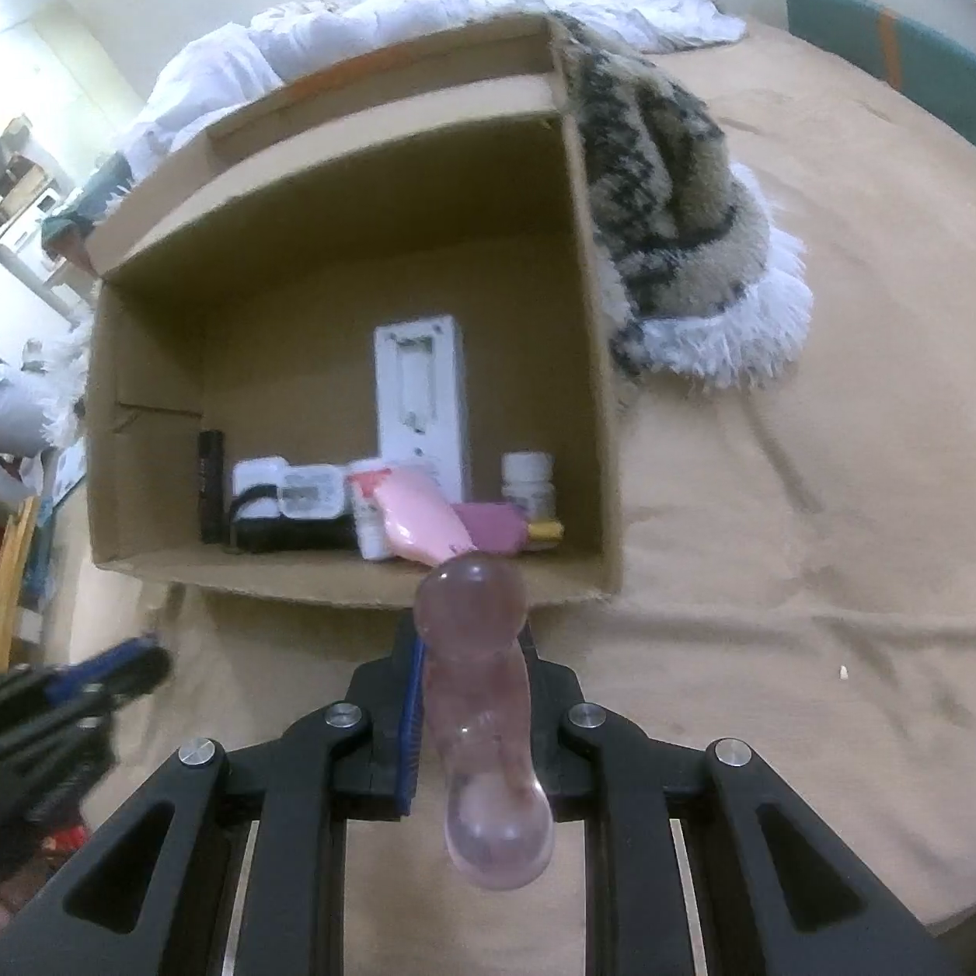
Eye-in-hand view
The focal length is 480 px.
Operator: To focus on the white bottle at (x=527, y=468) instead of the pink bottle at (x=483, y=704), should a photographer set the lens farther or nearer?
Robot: farther
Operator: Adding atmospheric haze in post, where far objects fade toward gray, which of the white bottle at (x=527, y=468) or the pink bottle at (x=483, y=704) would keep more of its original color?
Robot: the pink bottle
